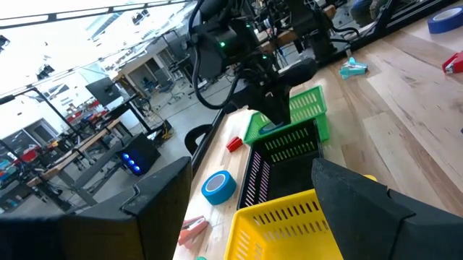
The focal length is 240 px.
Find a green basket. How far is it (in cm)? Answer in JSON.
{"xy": [307, 105], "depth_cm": 46.1}
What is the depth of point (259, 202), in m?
0.323
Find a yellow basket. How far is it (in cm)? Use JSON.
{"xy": [280, 230], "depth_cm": 27.1}
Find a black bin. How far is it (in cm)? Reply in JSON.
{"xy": [283, 154], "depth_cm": 40.1}
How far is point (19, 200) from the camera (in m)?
3.264
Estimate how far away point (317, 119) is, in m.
0.365
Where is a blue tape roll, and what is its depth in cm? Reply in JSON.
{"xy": [219, 186], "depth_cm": 40.7}
